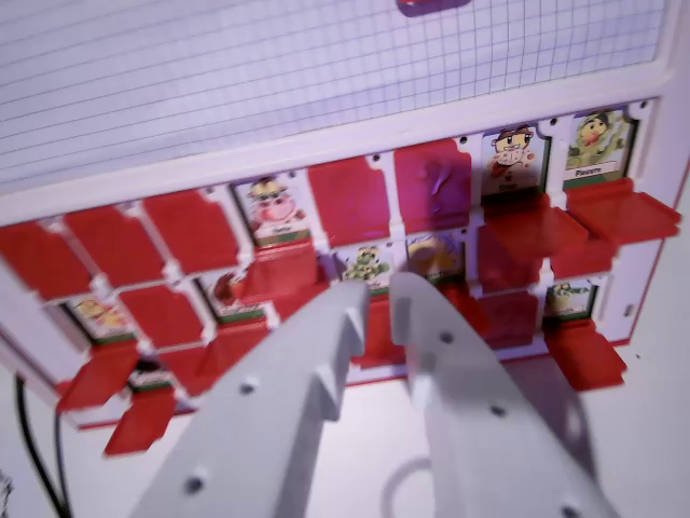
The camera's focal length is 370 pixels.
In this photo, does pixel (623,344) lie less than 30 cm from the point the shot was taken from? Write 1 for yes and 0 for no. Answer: 1
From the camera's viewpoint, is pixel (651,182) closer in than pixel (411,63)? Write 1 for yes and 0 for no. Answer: 0
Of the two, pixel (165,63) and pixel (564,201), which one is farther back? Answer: Pixel (564,201).
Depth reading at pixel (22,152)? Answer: 12.4 cm.
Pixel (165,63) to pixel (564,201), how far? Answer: 14.5 cm.
